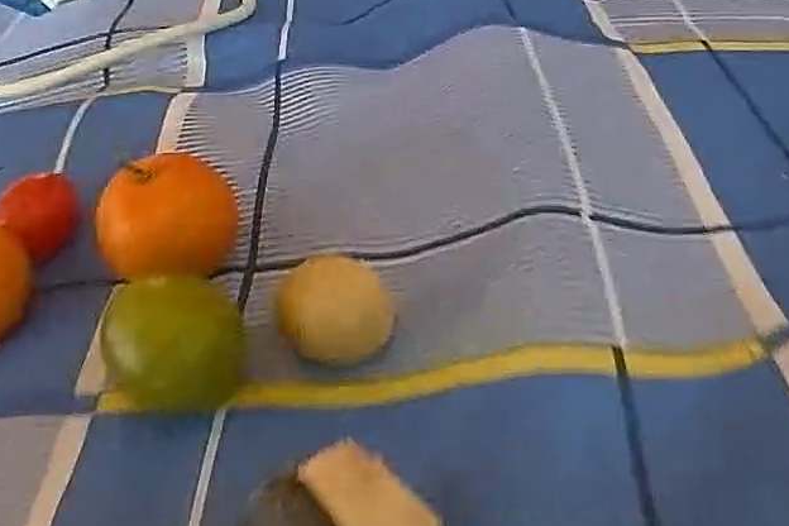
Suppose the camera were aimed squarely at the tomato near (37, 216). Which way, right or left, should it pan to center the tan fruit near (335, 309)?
right
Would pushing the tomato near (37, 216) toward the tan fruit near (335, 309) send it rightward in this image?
yes
